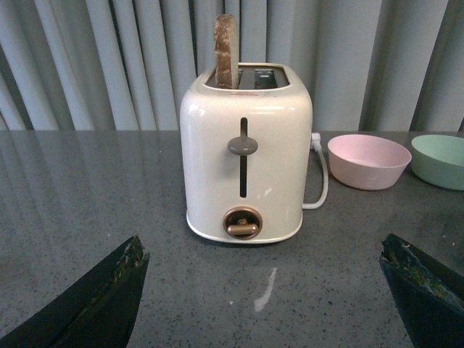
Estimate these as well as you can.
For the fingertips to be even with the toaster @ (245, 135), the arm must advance 15 centimetres.
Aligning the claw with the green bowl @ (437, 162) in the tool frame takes 28 centimetres to the right and 11 centimetres down.
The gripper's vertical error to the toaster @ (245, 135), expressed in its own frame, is 2 centimetres down.
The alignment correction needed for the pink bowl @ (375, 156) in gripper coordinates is 23 centimetres to the right and 14 centimetres down.
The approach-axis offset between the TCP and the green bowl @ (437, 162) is 28 centimetres.
